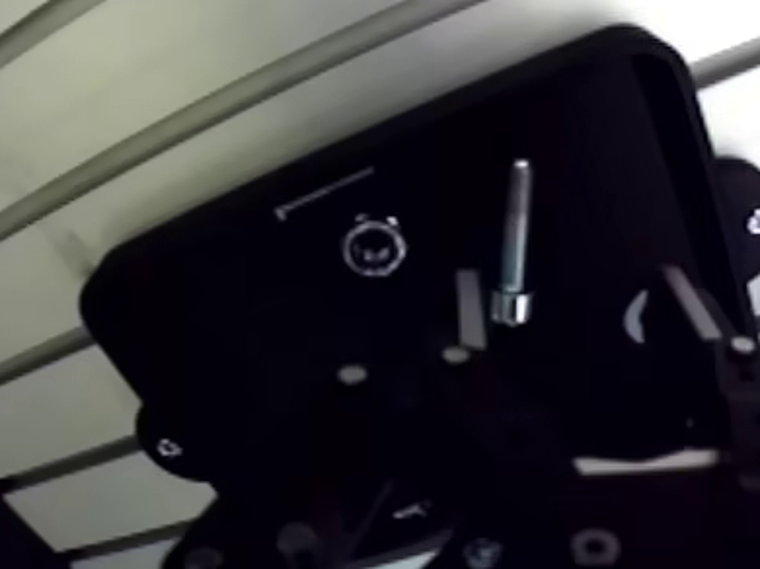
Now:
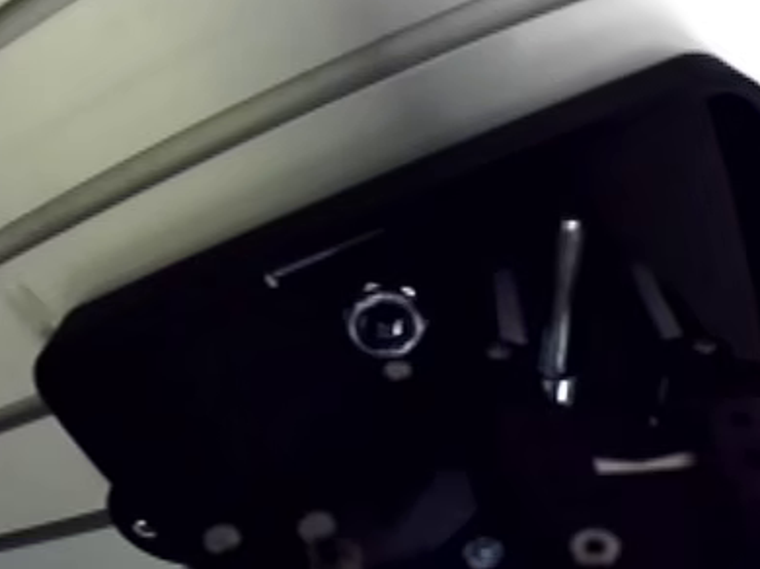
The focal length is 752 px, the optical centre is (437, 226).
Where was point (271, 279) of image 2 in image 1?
[281, 213]
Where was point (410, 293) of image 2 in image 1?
[393, 222]
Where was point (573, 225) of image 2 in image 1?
[524, 163]
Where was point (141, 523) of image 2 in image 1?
[165, 441]
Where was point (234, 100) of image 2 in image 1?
[251, 69]
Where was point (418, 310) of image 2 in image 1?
[400, 236]
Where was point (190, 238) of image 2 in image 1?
[213, 184]
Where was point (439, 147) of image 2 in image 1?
[416, 104]
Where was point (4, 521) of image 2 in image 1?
[40, 453]
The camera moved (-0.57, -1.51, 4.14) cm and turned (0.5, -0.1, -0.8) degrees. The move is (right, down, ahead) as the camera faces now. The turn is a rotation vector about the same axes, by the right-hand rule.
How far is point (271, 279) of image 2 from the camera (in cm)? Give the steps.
Same point in image 1: (281, 213)
Lens distortion: small
Without the rotation = (281, 213) rotated by (-0.5, 0.1, 0.8) degrees = (283, 217)
Parallax in y = 217 - 279 = -62 px
Pixels from centre = 217 - 226 = -9 px
Depth = (focal length × move down - pixels from centre × move ahead) / parallax = (752 × (-1.51) - (-9) × 4.14) / (-62) = (-1135.52 - (-37.26)) / (-62) = -1098.26 / (-62) = 17.7 cm
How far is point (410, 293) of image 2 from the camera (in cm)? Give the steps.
Same point in image 1: (393, 222)
Lens distortion: small
Without the rotation = (393, 222) rotated by (-0.5, 0.1, 0.8) degrees = (394, 228)
Parallax in y = 228 - 293 = -65 px
Pixels from centre = 228 - 226 = 2 px
Depth = (focal length × move down - pixels from centre × move ahead) / parallax = (752 × (-1.51) - 2 × 4.14) / (-65) = (-1135.52 - 8.28) / (-65) = -1143.8 / (-65) = 17.6 cm
